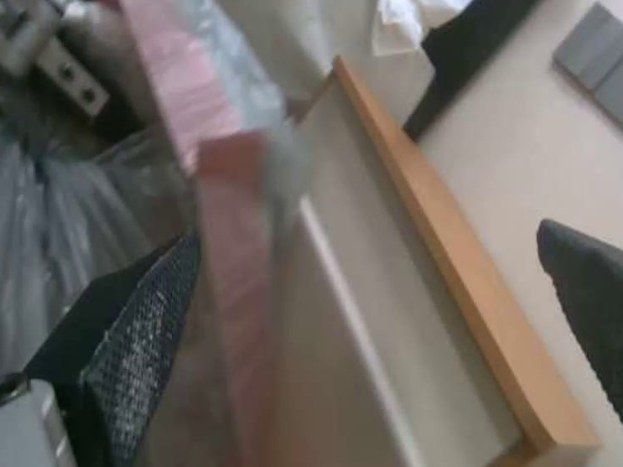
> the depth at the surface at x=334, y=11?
about 56.3 centimeters
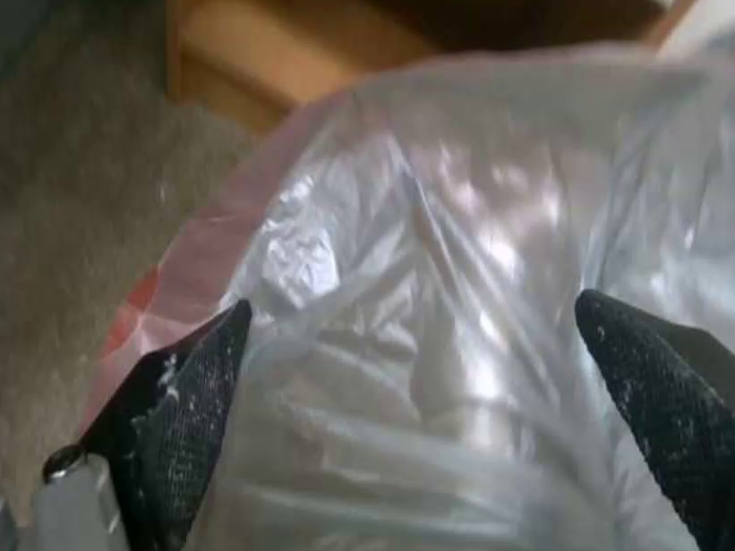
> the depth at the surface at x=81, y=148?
about 43.3 centimeters
